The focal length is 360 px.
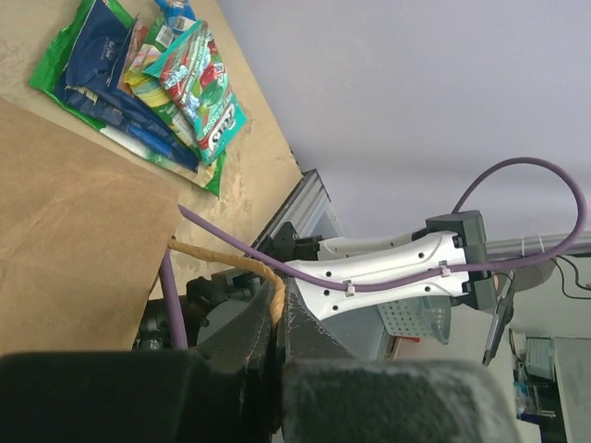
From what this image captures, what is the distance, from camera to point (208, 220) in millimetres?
601

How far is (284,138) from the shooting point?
2.746 ft

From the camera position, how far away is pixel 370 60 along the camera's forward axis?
0.704m

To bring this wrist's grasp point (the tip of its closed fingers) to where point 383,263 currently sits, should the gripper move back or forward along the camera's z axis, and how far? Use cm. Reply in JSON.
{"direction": "forward", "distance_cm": 21.3}

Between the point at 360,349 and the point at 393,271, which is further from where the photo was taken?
the point at 360,349

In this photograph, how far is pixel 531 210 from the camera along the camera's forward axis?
0.764 metres

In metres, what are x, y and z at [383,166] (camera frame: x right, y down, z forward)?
(0.194, -0.135, 0.834)

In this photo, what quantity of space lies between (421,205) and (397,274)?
54.1cm

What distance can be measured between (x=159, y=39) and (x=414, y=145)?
21.08 inches

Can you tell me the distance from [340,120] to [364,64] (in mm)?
131

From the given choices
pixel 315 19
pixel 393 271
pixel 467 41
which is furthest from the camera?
pixel 315 19

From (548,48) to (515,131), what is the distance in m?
0.149

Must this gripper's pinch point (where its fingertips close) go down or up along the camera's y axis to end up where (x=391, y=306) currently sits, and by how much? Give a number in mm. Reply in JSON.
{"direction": "down", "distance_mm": 218}

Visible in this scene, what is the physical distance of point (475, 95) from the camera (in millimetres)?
668

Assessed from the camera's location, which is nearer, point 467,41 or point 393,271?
point 393,271

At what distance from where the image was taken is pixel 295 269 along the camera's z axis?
1.180 ft

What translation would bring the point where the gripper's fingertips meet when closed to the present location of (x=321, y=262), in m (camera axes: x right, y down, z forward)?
(0.030, 0.014, 0.221)

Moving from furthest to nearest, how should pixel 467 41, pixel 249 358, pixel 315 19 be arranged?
pixel 315 19 → pixel 467 41 → pixel 249 358

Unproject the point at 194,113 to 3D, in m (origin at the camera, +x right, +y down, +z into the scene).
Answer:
(-0.141, -0.149, 0.477)

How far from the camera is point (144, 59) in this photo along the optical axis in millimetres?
449

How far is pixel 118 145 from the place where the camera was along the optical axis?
484 millimetres

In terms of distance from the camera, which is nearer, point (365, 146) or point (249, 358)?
point (249, 358)

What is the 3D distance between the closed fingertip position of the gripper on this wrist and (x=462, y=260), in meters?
0.271

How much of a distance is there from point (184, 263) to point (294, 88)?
470 millimetres

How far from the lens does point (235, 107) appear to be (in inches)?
22.59

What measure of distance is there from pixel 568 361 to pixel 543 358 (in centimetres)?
15.5

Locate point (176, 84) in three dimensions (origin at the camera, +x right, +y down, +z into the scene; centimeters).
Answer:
(-15.5, -17.6, 44.7)
